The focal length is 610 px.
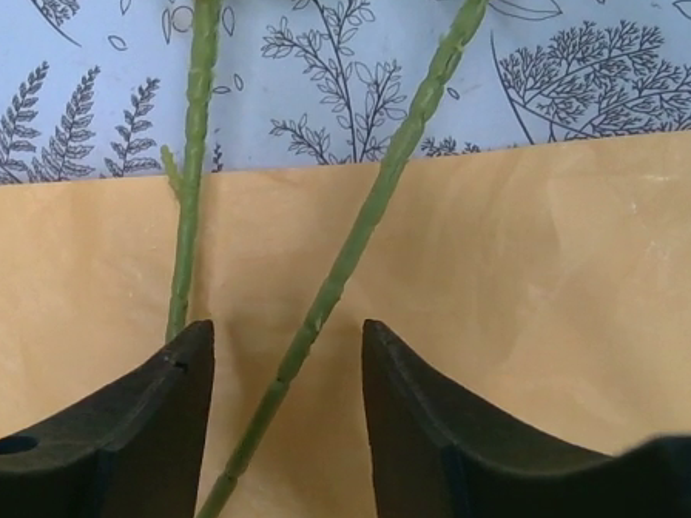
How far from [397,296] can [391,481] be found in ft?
0.186

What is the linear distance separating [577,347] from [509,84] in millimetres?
68

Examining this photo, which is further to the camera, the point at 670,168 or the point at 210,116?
the point at 210,116

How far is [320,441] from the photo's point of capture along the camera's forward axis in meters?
0.163

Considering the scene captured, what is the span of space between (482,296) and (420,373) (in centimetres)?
5.4

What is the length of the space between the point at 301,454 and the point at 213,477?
0.026 m

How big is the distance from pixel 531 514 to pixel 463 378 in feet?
0.360

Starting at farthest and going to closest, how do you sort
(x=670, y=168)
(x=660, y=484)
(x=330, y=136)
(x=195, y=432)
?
(x=330, y=136) > (x=670, y=168) > (x=195, y=432) > (x=660, y=484)

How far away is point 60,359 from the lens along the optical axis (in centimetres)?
17.3

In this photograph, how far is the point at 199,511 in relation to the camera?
16.6 centimetres

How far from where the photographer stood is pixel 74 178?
0.578 feet

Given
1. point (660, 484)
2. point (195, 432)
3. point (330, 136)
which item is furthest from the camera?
point (330, 136)

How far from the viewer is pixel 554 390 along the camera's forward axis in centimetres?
15.5

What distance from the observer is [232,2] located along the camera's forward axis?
16.9 cm

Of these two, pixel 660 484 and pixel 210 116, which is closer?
pixel 660 484

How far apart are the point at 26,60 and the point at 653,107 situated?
177 millimetres

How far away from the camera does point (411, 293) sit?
0.159 m

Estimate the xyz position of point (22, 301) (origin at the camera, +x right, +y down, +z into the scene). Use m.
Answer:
(-0.098, 0.013, 0.175)

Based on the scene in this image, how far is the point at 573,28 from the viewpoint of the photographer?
0.157 m

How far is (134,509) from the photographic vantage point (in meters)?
0.078

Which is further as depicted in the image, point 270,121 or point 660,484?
point 270,121

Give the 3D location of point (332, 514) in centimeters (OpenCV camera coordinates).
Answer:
(-0.4, 6.8, 16.2)

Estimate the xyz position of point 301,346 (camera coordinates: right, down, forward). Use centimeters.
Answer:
(-1.2, 2.3, 16.2)
